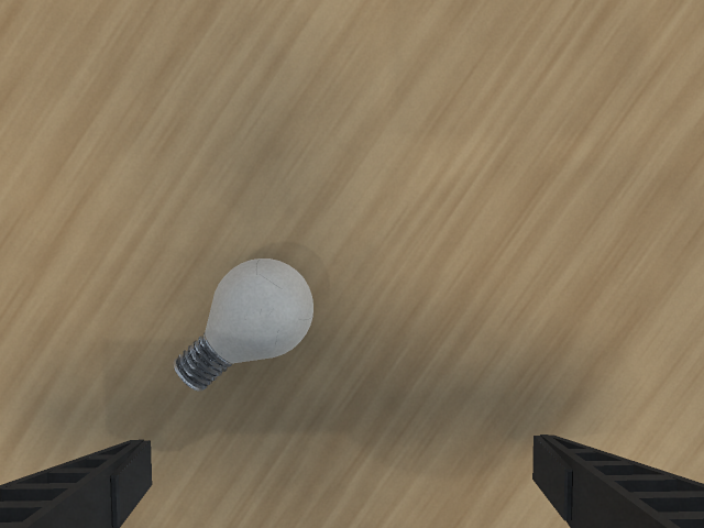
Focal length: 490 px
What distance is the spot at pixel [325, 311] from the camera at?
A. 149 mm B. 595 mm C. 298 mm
A
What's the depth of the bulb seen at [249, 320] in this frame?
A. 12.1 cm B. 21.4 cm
A
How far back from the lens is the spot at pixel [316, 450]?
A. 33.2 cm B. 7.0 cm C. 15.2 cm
C
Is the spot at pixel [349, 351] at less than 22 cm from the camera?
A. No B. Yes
B
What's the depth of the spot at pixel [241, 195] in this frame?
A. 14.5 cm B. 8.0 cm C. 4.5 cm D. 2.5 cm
A
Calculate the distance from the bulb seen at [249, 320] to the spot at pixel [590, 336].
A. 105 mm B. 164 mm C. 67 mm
A
